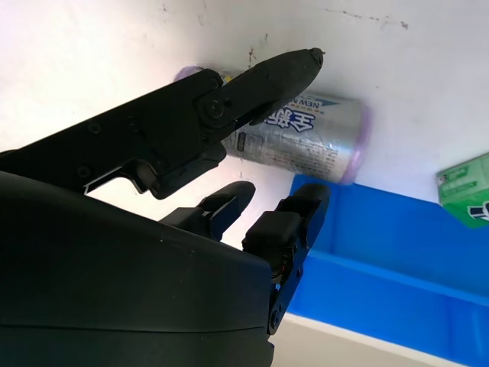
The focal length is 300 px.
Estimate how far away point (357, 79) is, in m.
0.173
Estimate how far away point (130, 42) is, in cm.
19.9
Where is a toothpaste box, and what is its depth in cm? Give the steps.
Pixel: (464, 183)
Opposite edges: (463, 163), (463, 222)
Size in the image = 222 - 163 = 59 px
Real size ≈ 3.7 cm
Distance from the camera = focal length · real size / size in the image = 300 · 3.7 / 59 = 18.8 cm
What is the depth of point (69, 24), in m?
0.202
